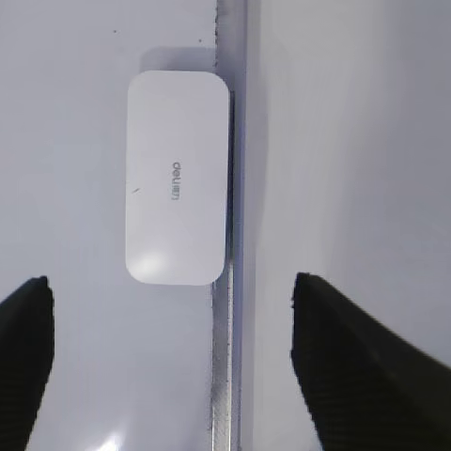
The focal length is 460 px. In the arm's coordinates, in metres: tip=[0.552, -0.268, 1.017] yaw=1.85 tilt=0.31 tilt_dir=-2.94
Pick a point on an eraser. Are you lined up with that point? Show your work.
Eraser: pixel (177, 178)
Spot straight below the gripper: (161, 219)
Gap right in the picture ~ 0.010 m
Gap up in the picture ~ 0.025 m
Picture right, in the arm's axes = (cos(yaw), sin(yaw)) = (cos(1.85), sin(1.85)) = (-0.276, 0.961)
Picture up, in the arm's axes = (-sin(yaw), cos(yaw)) = (-0.961, -0.276)
Move = gap right * picture right + gap up * picture up = 0.010 * (-0.276, 0.961) + 0.025 * (-0.961, -0.276) = (-0.027, 0.003) m
New position = tip + move = (0.552, -0.268) + (-0.027, 0.003) = (0.525, -0.265) m
Distance to move = sqrt((-0.027)**2 + 0.003**2) = 0.027 m
Lined up (within 0.02 m)? 0.027 >= 0.02, so no
